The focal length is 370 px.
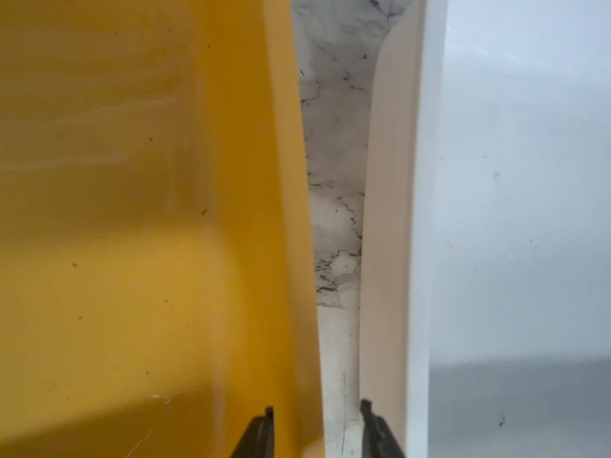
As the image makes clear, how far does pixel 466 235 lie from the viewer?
18.7 centimetres

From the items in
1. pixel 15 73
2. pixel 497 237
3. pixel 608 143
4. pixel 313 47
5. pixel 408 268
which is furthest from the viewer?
pixel 608 143

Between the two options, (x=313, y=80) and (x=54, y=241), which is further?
(x=313, y=80)

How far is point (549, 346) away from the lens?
21.0cm

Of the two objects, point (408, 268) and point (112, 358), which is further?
point (112, 358)

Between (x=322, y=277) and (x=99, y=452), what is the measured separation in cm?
11.0

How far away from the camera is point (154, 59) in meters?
0.144

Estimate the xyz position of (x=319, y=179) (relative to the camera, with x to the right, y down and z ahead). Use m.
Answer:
(0.007, -0.021, 0.165)

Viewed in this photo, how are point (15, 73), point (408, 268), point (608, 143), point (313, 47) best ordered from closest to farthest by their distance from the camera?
point (408, 268)
point (15, 73)
point (313, 47)
point (608, 143)

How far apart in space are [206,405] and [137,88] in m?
0.125

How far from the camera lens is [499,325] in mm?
197

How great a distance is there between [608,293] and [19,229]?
1.009ft

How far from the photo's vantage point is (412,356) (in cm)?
10.3

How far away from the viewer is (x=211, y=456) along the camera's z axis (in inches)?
6.17

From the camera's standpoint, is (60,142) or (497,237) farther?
(497,237)

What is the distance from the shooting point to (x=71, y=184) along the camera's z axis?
137mm

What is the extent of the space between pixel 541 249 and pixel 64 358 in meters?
0.236

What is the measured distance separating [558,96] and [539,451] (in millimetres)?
192

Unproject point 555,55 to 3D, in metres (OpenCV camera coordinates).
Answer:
(0.136, -0.089, 0.196)

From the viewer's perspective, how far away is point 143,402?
0.487ft

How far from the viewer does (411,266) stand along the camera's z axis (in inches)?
4.09

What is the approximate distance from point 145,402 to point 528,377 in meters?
0.201

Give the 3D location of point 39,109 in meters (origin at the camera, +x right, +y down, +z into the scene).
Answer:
(-0.096, -0.041, 0.133)
